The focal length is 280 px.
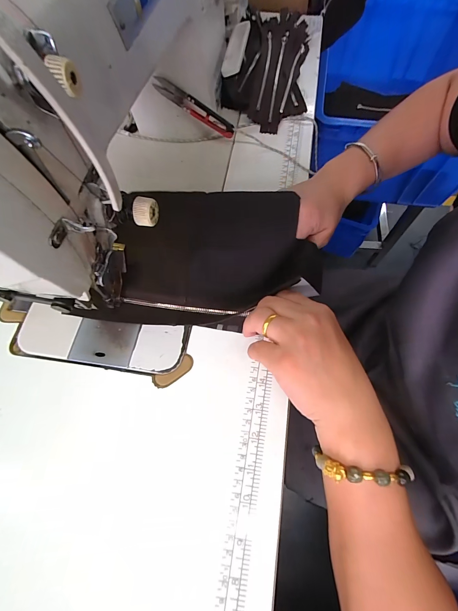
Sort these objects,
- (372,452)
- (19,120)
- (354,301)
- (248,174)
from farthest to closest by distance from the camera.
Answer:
(354,301), (248,174), (372,452), (19,120)

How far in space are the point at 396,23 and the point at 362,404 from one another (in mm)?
977

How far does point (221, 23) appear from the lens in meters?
0.375

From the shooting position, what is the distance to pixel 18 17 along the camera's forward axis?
0.141m

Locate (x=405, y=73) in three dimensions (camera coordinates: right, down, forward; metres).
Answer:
(0.525, -0.686, 0.803)

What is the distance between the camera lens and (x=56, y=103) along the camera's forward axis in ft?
0.389

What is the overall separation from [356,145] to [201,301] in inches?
10.43

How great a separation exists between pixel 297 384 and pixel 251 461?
0.323 ft

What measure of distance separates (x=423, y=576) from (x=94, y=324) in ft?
1.133

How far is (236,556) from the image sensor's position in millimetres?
232

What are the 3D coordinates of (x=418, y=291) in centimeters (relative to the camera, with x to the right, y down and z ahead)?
(19.9, -1.5, 28.4)

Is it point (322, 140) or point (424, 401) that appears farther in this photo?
point (322, 140)

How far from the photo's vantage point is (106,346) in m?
0.308

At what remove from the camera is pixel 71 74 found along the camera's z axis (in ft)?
0.443

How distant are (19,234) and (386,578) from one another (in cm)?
30.7

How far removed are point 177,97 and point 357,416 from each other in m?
0.403

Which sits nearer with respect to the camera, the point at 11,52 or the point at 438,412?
the point at 11,52

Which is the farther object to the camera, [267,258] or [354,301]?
[354,301]

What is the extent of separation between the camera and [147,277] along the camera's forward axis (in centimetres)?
32.3

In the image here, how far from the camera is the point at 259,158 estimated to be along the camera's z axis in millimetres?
397

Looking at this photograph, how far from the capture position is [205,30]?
32.7 cm

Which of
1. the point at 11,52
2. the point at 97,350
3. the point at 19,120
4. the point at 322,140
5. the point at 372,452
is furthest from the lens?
the point at 322,140

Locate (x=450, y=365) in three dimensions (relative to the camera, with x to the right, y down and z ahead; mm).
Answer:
(199, 54, 240)
